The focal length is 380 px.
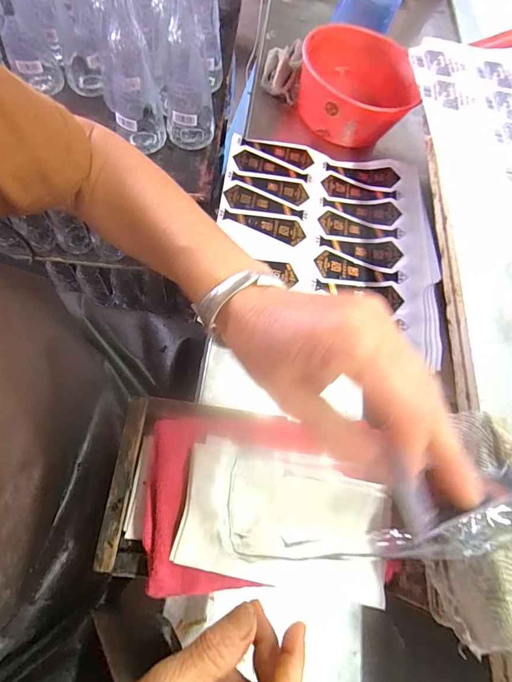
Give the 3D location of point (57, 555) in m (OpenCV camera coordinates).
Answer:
(-0.153, 0.160, 0.306)

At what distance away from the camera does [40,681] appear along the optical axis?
361mm

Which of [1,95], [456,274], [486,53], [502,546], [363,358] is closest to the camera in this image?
[363,358]

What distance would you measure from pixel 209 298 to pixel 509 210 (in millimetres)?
343

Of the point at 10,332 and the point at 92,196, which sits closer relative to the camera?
the point at 10,332

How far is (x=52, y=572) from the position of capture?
0.992 feet

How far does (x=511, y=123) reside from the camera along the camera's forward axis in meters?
0.440

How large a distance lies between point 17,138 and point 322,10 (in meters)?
0.716

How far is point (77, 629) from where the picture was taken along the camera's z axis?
37.1 cm

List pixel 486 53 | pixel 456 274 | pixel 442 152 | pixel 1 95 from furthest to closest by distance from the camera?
pixel 486 53, pixel 442 152, pixel 456 274, pixel 1 95

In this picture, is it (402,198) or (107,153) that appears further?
(402,198)

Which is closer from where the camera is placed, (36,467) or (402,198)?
(36,467)

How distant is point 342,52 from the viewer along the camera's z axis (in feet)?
1.741

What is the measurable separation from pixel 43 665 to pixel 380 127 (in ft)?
2.236

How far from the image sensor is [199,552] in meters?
0.278

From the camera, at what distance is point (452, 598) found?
25.4 centimetres

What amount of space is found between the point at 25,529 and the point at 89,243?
581mm

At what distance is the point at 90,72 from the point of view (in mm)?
545

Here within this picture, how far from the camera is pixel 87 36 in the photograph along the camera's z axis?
0.489 meters

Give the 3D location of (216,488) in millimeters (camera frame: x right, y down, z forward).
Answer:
(-30, 105, 295)

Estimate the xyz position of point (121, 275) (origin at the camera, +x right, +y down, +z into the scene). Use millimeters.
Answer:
(-303, -156, 831)

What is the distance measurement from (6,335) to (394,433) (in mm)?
212

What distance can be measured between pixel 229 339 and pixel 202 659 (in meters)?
0.165
